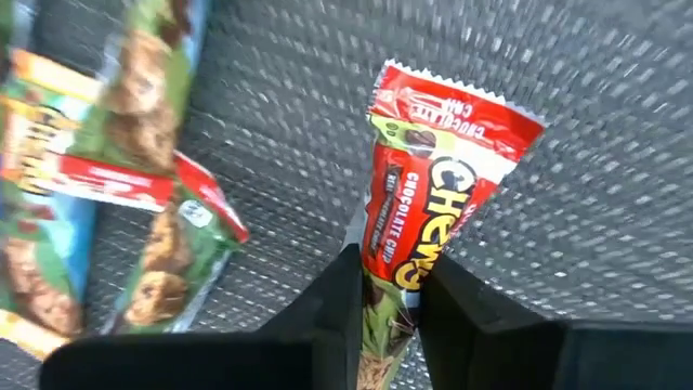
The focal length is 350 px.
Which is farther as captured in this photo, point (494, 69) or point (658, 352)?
point (494, 69)

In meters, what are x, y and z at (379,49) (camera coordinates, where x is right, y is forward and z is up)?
(0.010, 0.119, 0.050)

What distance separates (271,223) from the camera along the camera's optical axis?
145 millimetres

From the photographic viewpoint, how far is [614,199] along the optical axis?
0.125m

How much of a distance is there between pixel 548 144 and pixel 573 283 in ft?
0.186

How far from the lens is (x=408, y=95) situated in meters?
0.080

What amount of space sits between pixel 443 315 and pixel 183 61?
112mm

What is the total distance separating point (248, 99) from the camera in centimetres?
13.1

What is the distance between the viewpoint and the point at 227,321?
161mm

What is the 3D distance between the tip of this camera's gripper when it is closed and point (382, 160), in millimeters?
38

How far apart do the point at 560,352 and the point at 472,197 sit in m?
0.045

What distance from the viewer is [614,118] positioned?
0.118 meters

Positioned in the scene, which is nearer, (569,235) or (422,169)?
(422,169)

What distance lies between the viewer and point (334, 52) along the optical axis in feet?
0.401

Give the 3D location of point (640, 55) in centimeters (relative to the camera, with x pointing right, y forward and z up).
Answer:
(9.4, 11.3, 4.6)

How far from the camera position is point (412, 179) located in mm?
78

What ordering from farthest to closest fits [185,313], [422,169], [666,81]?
[185,313] → [666,81] → [422,169]

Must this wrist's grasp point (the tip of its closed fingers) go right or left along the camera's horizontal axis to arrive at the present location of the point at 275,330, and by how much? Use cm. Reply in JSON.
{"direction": "left", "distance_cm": 2.2}

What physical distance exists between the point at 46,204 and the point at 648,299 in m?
0.236

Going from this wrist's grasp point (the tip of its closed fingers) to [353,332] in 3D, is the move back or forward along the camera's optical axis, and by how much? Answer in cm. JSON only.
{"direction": "back", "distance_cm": 3.9}

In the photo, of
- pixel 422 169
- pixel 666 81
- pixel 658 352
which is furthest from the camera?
pixel 666 81

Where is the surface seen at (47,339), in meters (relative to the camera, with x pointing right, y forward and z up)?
(-0.145, 0.164, -0.068)

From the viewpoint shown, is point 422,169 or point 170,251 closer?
point 422,169

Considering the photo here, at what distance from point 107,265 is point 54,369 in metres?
0.154

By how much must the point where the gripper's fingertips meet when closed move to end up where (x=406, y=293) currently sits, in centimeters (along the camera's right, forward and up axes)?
(0.3, -2.5, -0.5)

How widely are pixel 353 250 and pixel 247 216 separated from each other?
0.065 m

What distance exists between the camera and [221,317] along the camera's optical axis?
0.161m
